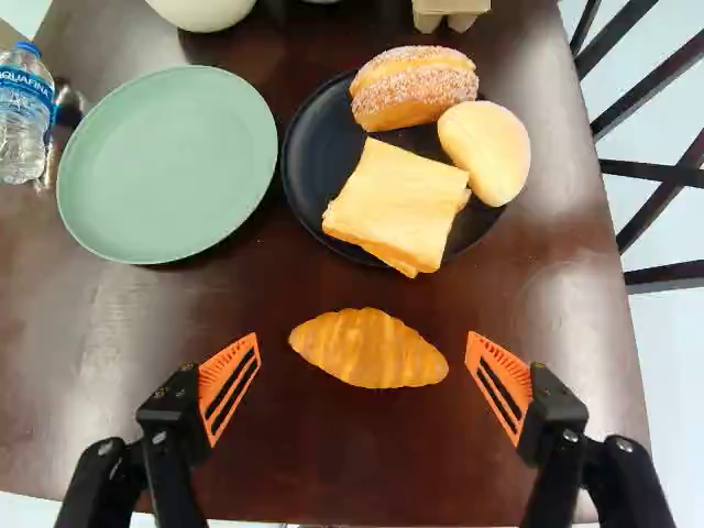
[INFO] true width of the croissant: 6.6 centimetres
